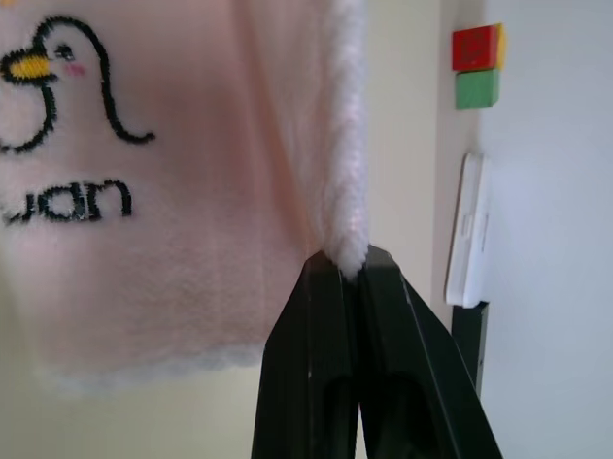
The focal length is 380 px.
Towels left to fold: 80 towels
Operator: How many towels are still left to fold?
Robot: There are 80 towels left to fold.
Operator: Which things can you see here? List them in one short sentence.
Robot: I can see a pink embroidered cloth, a black gripper, some small colored blocks, a white plastic object and a dark object beside it.
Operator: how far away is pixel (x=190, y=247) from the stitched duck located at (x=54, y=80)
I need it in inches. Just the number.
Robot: 2.4
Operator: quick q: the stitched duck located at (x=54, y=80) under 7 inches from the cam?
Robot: yes
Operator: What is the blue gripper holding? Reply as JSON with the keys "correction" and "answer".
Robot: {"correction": "The gripper is black, not blue.", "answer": "a fuzzy pink cloth"}
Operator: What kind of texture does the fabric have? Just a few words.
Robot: Soft and fuzzy
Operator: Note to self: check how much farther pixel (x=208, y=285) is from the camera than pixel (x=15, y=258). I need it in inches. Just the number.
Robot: 0.9
